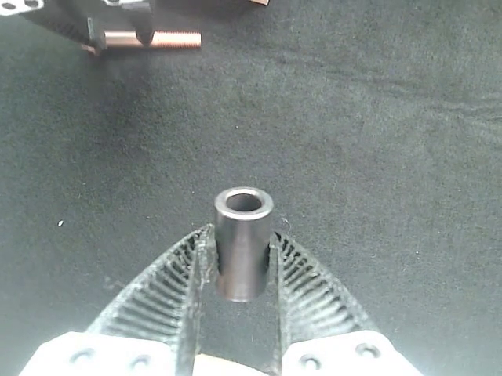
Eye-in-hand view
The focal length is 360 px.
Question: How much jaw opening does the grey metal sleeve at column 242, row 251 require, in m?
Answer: 0.018m

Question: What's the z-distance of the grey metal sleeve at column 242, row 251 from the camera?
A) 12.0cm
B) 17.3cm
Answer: A)

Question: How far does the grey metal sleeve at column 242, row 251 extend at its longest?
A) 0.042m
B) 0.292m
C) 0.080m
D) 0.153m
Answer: A)

